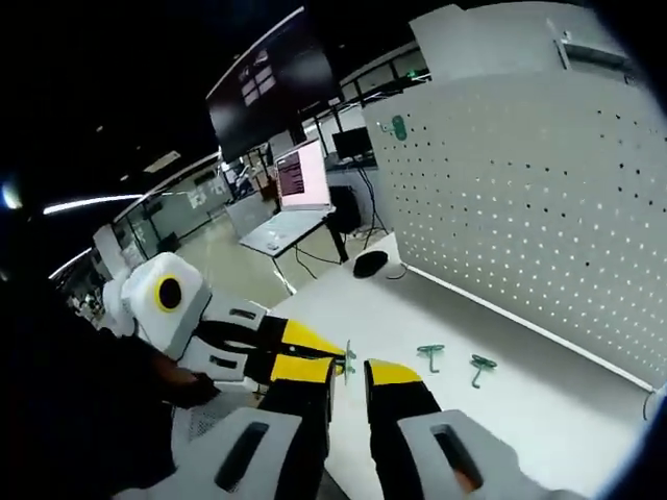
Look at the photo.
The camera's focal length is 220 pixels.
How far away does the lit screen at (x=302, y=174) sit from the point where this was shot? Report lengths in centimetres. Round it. I'd say 74 cm.
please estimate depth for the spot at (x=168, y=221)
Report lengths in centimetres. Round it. Depth: 451 cm.
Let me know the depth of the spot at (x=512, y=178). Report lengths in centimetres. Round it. It's 21 cm away.
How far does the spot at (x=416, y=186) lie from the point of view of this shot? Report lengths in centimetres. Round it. The camera is 36 cm from the spot at (x=416, y=186).
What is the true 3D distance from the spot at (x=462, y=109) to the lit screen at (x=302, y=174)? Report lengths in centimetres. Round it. Approximately 62 cm.
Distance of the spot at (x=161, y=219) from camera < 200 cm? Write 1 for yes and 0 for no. 0
